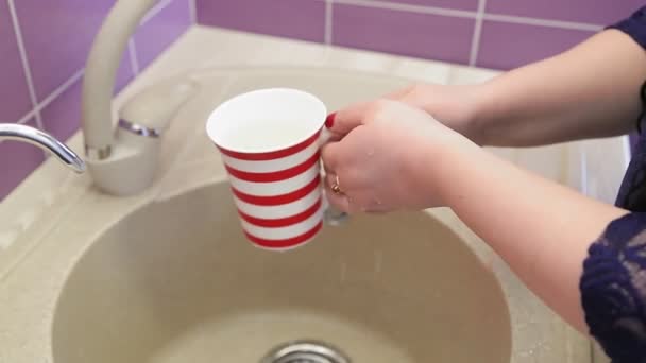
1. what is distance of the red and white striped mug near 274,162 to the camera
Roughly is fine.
It's roughly 73 cm from the lens.
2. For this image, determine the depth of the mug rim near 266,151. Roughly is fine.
Around 72 cm.
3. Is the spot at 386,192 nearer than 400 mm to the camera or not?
No
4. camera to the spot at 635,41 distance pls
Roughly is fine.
Approximately 79 cm.
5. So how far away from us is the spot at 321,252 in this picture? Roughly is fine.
99 cm.
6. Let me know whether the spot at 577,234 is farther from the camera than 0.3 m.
Yes
